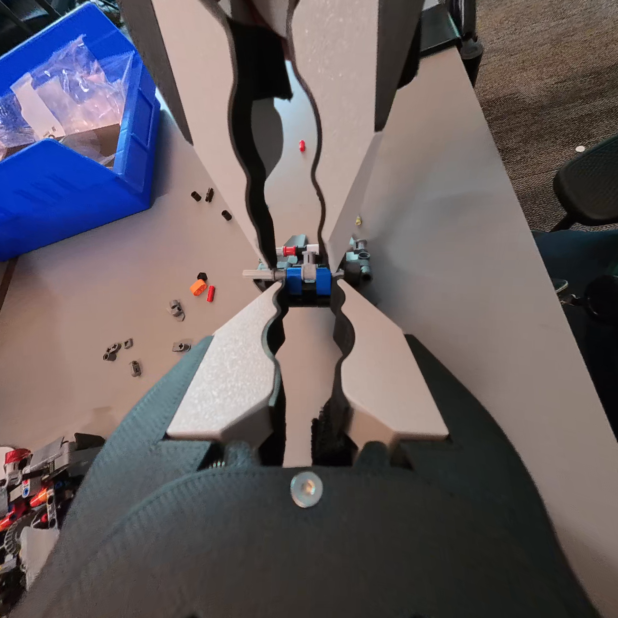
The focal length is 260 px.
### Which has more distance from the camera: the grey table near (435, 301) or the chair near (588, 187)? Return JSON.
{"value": "chair"}

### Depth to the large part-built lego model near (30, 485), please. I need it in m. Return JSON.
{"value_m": 0.201}

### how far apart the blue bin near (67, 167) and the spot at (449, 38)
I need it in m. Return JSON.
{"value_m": 0.380}

